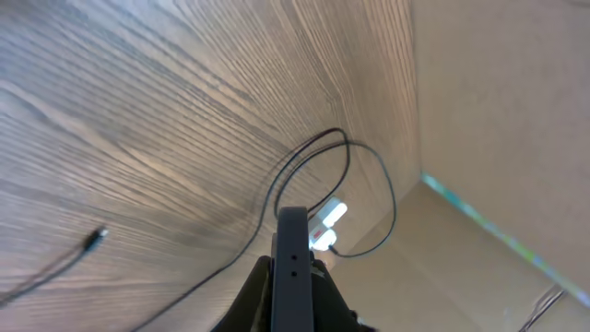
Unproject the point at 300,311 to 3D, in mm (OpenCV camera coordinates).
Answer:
(1, 33, 69)

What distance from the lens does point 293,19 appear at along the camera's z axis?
1.022ft

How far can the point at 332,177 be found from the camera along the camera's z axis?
1.927 ft

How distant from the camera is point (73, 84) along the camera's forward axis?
22.7 centimetres

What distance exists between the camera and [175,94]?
28.2 centimetres

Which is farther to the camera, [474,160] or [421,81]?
[474,160]

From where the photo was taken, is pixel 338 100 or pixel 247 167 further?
pixel 338 100

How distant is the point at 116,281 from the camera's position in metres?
0.389

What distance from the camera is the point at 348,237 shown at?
2.882ft

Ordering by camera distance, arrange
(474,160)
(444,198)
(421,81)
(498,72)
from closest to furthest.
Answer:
(498,72), (421,81), (474,160), (444,198)

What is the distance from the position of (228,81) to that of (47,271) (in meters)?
0.276

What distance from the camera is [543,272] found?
76.9cm

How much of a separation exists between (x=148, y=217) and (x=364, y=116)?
36.9cm

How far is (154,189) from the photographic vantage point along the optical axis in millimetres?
336

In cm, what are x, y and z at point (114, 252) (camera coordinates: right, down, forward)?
(-21.7, 10.3, 35.6)

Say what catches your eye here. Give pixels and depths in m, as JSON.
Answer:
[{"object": "white socket", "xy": [328, 221], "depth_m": 0.633}, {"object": "beige wall", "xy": [499, 110], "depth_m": 0.449}]

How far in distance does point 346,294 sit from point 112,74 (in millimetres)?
890

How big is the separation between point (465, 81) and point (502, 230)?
55.4 centimetres
